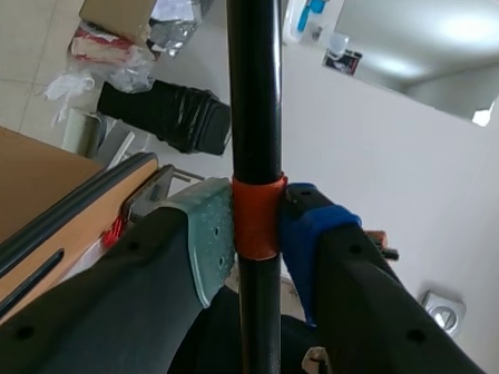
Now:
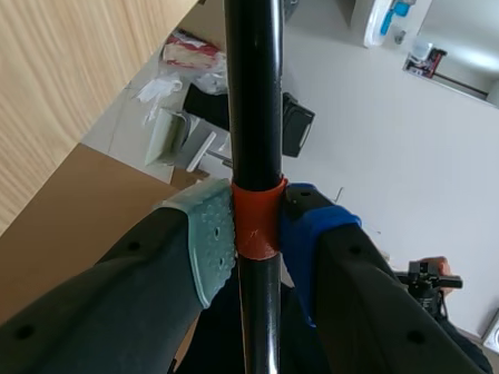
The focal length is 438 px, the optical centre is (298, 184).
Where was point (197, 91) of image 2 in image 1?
[112, 90]
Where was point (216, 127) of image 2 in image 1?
[135, 128]
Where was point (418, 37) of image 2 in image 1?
[334, 33]
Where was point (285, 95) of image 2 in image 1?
[208, 92]
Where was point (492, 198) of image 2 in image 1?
[414, 186]
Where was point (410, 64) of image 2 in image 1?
[329, 60]
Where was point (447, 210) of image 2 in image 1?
[372, 201]
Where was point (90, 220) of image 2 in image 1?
out of view
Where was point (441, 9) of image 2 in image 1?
[355, 7]
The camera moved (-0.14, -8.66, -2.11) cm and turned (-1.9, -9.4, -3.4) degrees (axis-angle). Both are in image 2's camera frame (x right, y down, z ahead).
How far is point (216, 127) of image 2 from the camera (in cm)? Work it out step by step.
In image 1: (135, 128)
Lens distortion: small
Corrected for the turn = (135, 128) rotated by (1.9, 9.4, 3.4) degrees = (216, 109)
Disparity in y = 109 - 127 = -18 px
Pixels from centre = 109 - 184 = -75 px
Depth = (focal length * move down - pixels from centre * move ahead) / disparity = (438 * (-8.66) - (-75) * (-2.11)) / (-18) = (-3793.08 - 158.25) / (-18) = -3951.33 / (-18) = 219.5 cm
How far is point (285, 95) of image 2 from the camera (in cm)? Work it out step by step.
In image 1: (208, 92)
Lens distortion: small
Corrected for the turn = (208, 92) rotated by (1.9, 9.4, 3.4) degrees = (287, 76)
Disparity in y = 76 - 95 = -19 px
Pixels from centre = 76 - 184 = -108 px
Depth = (focal length * move down - pixels from centre * move ahead) / disparity = (438 * (-8.66) - (-108) * (-2.11)) / (-19) = (-3793.08 - 227.88) / (-19) = -4020.96 / (-19) = 211.6 cm
